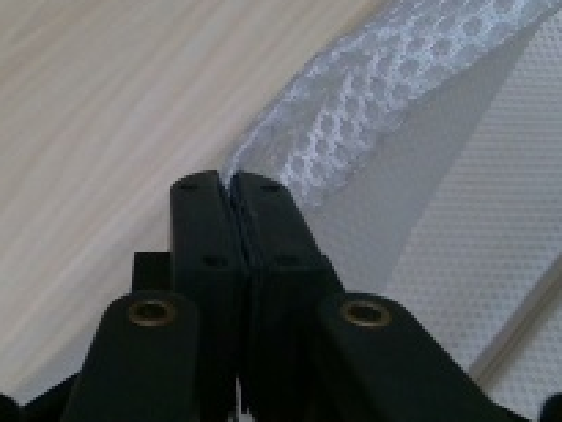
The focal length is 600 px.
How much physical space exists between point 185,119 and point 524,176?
0.489 feet

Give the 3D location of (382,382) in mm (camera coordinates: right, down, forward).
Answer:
(10, 18, 65)

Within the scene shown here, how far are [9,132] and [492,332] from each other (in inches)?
8.93

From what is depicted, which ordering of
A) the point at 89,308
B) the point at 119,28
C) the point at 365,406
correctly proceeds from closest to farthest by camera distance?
the point at 365,406, the point at 89,308, the point at 119,28

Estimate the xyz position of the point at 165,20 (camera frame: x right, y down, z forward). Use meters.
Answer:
(-0.059, -0.096, 0.295)

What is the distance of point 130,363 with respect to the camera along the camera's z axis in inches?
2.52

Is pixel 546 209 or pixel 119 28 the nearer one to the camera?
pixel 546 209

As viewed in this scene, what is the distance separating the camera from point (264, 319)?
0.083 meters

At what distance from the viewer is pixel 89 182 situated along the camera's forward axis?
0.853 feet

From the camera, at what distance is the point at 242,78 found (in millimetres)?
284

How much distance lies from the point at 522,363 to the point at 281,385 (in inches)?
7.21

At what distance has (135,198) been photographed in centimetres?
25.8

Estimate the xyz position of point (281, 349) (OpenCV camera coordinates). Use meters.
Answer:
(0.000, 0.019, 0.084)

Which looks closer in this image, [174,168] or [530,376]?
[530,376]

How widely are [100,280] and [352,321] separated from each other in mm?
188

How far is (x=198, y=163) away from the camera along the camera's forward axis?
0.874 feet

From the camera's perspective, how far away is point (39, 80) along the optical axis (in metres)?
0.279

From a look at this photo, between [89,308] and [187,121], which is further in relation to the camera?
[187,121]

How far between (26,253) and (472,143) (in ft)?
0.659

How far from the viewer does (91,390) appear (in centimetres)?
5.9

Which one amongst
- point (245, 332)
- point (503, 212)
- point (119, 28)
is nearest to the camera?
point (245, 332)

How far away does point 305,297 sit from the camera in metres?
0.083

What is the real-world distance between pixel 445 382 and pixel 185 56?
249mm
